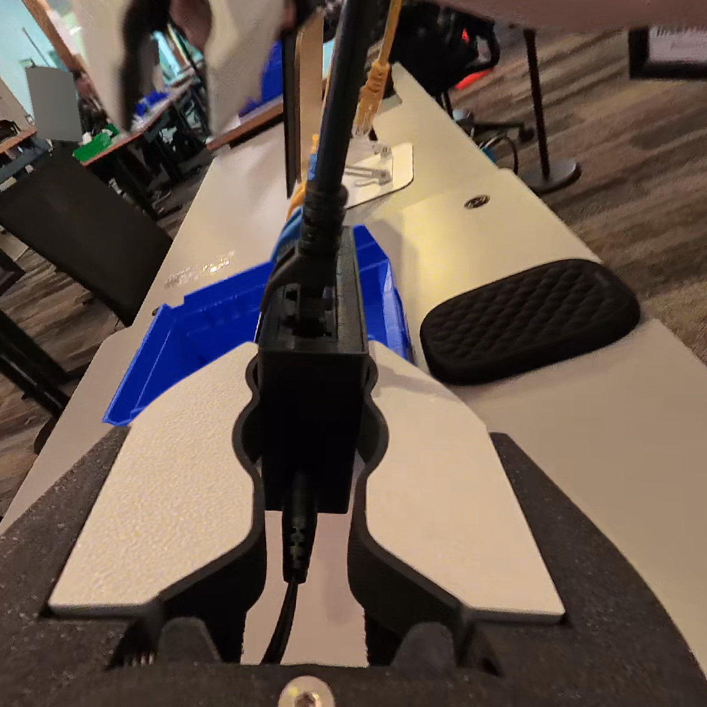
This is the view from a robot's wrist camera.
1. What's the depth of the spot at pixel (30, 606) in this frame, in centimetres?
5.7 centimetres.
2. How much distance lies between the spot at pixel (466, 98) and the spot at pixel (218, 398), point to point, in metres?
3.725 metres.
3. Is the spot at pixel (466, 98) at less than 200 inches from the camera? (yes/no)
Yes.
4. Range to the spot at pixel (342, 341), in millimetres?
103 millimetres.
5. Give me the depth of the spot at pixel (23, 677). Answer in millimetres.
49 millimetres.
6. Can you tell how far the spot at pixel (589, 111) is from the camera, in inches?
96.1 inches.
